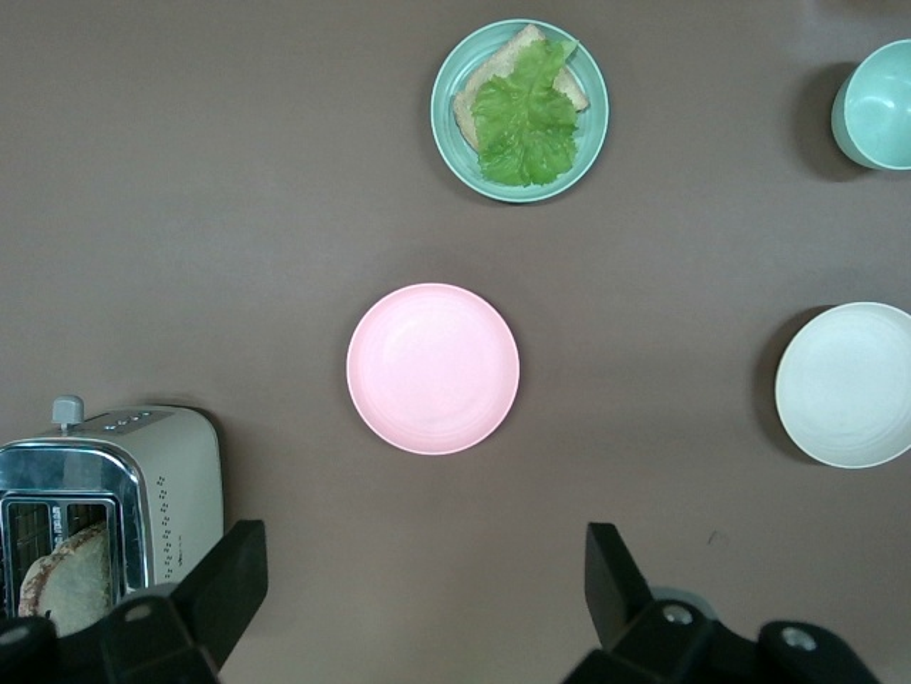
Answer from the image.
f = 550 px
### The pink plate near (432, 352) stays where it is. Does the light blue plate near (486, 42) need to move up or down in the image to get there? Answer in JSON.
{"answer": "down"}

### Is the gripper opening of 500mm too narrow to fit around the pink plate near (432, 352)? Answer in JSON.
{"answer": false}

